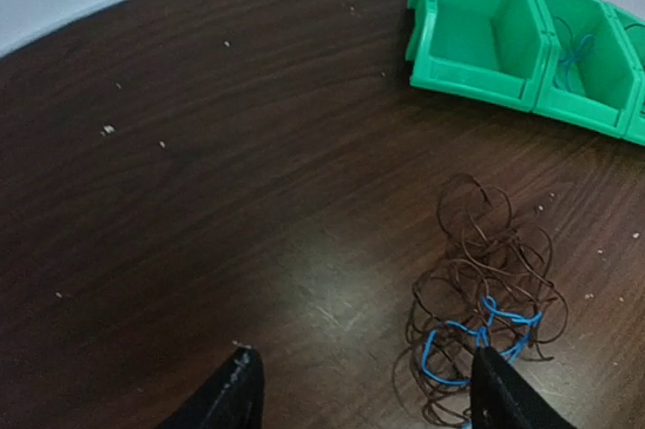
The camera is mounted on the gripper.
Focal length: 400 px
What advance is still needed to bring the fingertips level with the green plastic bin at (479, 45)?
Roughly 14.7 inches ahead of the tips.

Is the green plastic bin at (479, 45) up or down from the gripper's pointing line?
The gripper should go up.

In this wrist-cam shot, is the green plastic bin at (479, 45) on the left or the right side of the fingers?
Easy: right.

